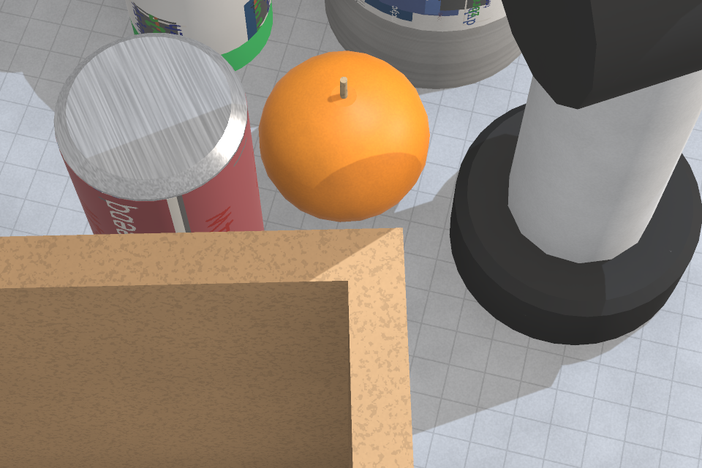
[INFO] depth to the can at x=159, y=139: 358 mm.
[INFO] farther from camera (the surface at x=371, y=370 vs the surface at x=627, y=137): The surface at x=627, y=137.
[INFO] the surface at x=668, y=237 vs the surface at x=44, y=303 nearer: The surface at x=44, y=303.
